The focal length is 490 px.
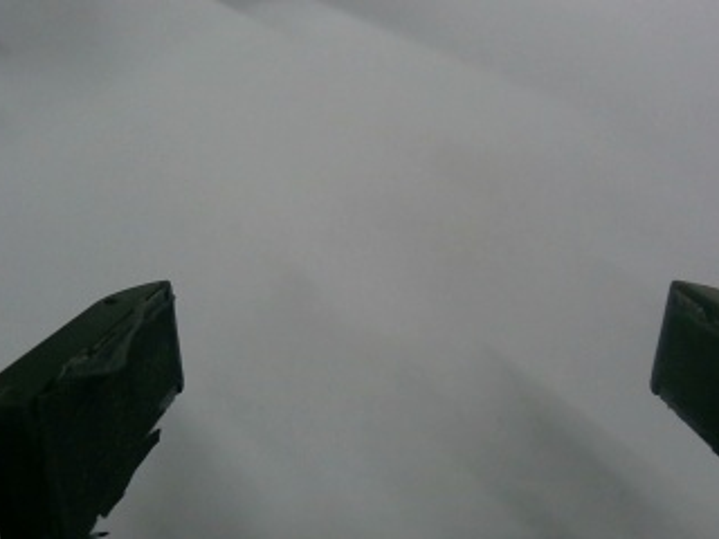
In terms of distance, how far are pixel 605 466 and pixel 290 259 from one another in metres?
0.11

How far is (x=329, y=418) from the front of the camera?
0.14 metres

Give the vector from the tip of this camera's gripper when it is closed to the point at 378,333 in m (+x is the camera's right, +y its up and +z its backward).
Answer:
(-0.006, -0.013, -0.037)

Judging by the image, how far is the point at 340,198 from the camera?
17.8cm

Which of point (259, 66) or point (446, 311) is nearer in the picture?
point (446, 311)

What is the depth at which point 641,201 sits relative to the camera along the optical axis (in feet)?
0.52

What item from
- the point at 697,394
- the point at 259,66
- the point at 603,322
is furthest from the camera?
the point at 259,66

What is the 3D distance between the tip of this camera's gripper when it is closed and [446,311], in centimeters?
4.0

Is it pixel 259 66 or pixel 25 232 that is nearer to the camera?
pixel 25 232

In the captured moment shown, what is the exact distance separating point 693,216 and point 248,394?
15.0 cm

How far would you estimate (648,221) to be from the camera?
0.509ft

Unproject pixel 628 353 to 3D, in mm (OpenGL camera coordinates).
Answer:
(76, -24, -135)

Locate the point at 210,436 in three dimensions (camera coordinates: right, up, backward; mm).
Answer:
(-42, -48, -140)

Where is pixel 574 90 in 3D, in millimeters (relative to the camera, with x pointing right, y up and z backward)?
(86, 71, -192)

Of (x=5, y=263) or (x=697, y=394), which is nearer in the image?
(x=697, y=394)

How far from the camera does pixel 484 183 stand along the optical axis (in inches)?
6.83

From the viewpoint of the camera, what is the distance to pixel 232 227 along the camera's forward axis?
0.581 feet

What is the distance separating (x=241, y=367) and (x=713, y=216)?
156 millimetres

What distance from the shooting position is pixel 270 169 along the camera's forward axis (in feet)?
0.62

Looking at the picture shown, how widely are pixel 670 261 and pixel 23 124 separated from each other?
26.4 cm

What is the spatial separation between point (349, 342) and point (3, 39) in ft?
0.84

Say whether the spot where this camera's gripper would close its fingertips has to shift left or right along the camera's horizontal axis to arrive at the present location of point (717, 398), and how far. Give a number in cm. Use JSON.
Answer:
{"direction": "right", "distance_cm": 4.3}

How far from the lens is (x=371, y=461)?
0.427ft

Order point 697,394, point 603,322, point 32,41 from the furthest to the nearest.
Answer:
point 32,41 > point 603,322 > point 697,394

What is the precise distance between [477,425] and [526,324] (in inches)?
1.33

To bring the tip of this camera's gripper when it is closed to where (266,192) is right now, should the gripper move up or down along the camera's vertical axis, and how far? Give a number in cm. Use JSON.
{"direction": "up", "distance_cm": 3.5}

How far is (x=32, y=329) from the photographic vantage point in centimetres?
16.5
